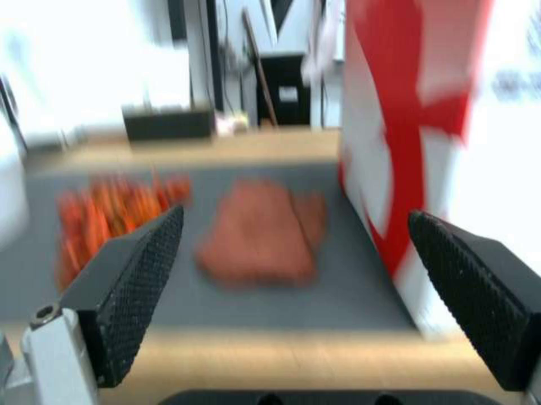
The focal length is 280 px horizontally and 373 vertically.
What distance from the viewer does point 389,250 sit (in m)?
0.292

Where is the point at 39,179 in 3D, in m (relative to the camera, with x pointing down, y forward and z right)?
(-0.041, 0.605, -0.510)

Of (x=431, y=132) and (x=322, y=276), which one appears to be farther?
(x=322, y=276)

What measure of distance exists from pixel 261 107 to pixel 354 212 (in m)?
2.429

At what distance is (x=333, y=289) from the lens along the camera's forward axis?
11.63 inches

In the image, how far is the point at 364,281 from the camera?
0.302m

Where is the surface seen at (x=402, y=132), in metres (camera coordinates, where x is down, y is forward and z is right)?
(-0.049, 0.253, 0.121)

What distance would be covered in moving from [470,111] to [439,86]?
2.8 cm

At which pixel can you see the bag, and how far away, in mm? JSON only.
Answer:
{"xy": [429, 134], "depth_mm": 216}

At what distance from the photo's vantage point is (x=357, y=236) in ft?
1.213

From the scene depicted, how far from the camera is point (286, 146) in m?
0.709

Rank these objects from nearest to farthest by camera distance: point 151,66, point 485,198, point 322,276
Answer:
point 485,198, point 322,276, point 151,66

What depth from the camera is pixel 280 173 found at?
0.563 metres

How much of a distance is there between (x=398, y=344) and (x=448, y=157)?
12.7 cm

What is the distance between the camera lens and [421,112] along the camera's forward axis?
223 mm

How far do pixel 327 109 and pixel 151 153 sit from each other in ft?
7.879

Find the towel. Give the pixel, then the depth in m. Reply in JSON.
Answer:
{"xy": [260, 239], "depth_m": 0.335}

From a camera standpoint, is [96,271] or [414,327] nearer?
[96,271]

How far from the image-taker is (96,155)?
0.723 meters
